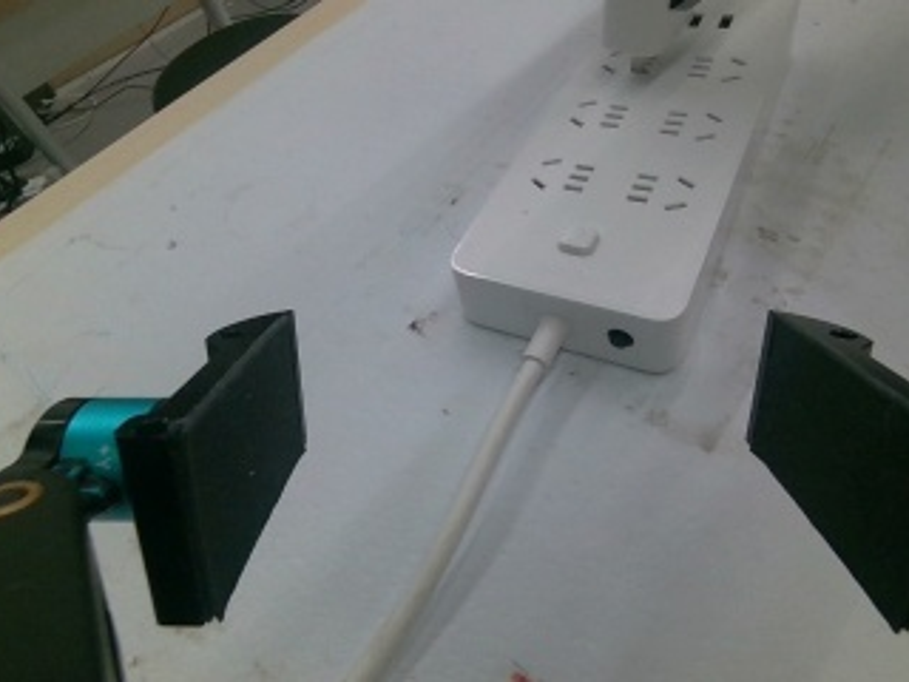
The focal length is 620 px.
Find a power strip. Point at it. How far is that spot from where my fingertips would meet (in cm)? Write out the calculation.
Where the fingertips would meet: pixel (524, 382), depth ≈ 11.4 cm
Power strip: pixel (595, 234), depth ≈ 21.9 cm
Forward = object depth - fingertip depth = 21.9 - 11.4 = 10.5 cm
Right of the fingertips ≈ 3.4 cm
Down from the fingertips ≈ -4.5 cm
Total distance = √(forward² + right² + down²) = √(10.5² + 3.4² + (-4.5)²) = 11.9 cm
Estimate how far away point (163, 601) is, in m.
0.07
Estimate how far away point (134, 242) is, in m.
0.33
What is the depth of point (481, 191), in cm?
29.8
